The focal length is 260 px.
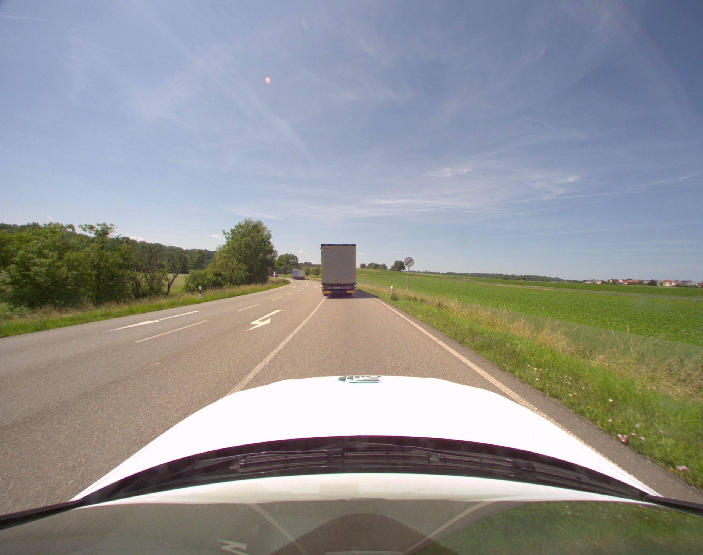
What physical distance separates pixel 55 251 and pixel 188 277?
11.8 m

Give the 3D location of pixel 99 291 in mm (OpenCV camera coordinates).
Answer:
(-17317, 1014, 17738)

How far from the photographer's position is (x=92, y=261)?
1733 centimetres

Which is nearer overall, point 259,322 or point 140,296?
point 259,322

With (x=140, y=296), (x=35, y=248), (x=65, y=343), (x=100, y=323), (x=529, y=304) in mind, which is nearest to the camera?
(x=65, y=343)

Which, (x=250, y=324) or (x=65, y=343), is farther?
(x=250, y=324)

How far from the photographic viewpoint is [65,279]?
1549 cm

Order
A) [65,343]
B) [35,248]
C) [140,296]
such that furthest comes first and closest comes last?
[140,296]
[35,248]
[65,343]

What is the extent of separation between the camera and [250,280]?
174 ft

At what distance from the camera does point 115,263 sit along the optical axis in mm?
18281

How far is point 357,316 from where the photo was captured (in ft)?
34.0

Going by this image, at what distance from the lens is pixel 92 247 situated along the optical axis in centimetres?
1732

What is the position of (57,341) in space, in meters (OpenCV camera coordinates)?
(-7.33, 1.60, 6.46)

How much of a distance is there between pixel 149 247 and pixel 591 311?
42.8 metres

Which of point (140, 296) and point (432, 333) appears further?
point (140, 296)

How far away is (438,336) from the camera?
6.73m

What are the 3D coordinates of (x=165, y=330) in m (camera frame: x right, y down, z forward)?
(-5.71, 1.61, 7.89)

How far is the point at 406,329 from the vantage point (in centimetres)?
761

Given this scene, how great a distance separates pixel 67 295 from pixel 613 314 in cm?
4297

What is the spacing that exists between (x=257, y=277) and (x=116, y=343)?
167 feet

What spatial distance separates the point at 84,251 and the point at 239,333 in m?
16.7

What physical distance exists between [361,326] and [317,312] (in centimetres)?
405

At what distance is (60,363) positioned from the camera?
4.74 m
